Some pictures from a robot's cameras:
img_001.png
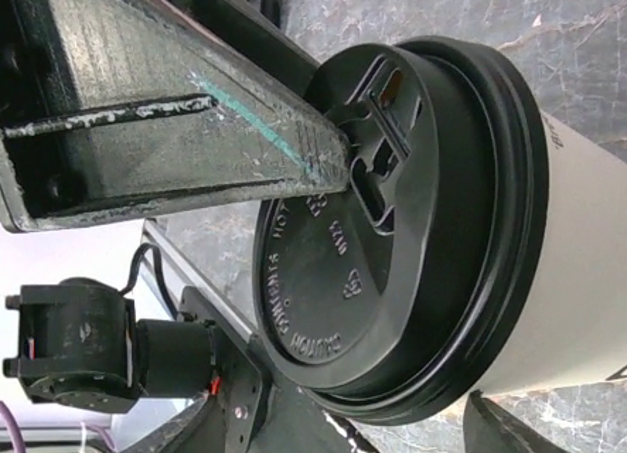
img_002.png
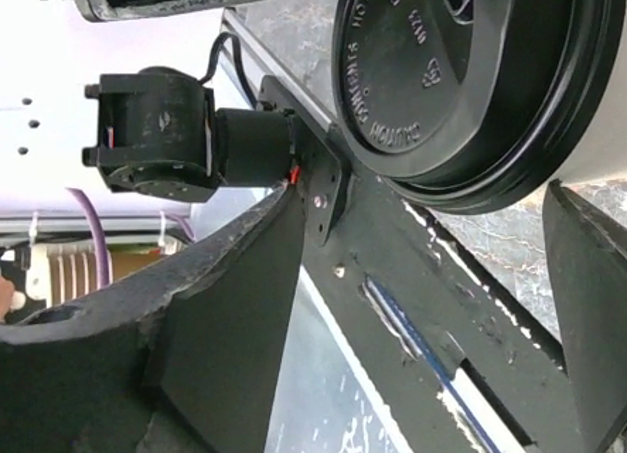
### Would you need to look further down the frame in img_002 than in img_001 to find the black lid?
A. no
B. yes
A

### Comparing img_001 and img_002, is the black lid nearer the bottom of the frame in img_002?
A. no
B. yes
A

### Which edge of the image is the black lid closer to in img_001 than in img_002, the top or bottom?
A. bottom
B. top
A

